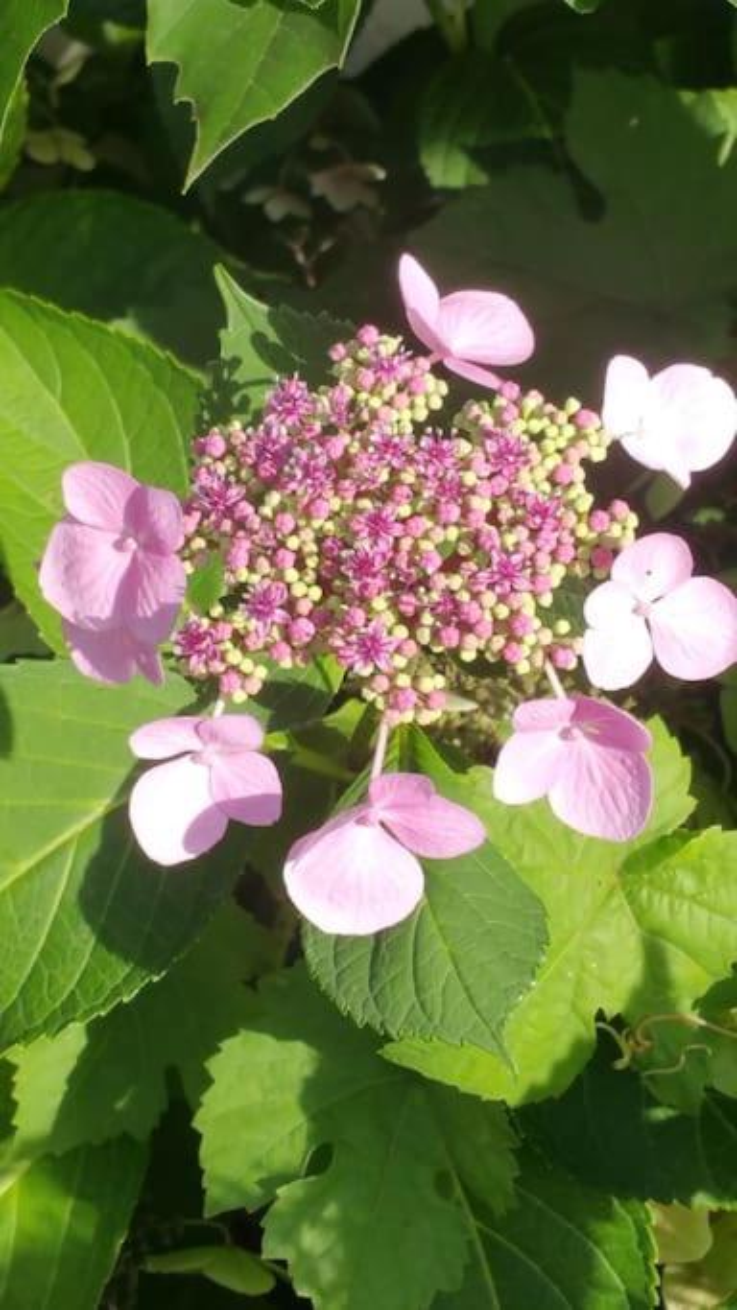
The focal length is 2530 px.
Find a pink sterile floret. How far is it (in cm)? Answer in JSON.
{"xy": [116, 570], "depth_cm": 40.3}
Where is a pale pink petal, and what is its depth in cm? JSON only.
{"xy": [352, 879], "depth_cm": 40.2}
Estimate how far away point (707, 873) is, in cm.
48.0
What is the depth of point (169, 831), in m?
0.415
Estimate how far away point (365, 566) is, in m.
0.396
